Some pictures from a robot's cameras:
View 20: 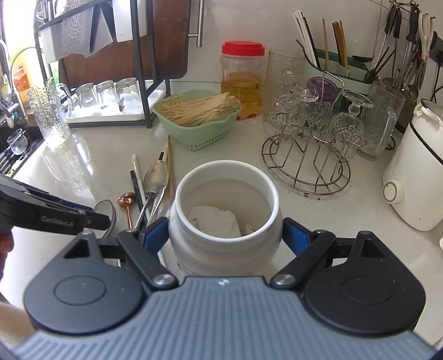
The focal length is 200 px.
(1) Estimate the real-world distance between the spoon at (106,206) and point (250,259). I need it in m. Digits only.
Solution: 0.25
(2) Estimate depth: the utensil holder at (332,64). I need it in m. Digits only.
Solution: 0.36
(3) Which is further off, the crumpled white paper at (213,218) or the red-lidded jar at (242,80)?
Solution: red-lidded jar
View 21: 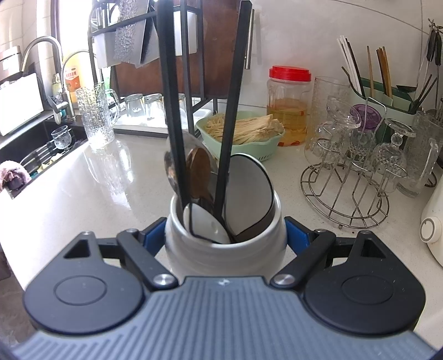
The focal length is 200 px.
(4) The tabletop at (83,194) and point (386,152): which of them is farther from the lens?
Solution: tabletop at (83,194)
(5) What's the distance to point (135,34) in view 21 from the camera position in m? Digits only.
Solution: 0.35
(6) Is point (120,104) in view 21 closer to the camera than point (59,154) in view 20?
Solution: No.
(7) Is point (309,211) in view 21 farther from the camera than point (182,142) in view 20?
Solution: No.
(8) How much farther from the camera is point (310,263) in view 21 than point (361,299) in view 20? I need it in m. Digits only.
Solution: 0.03
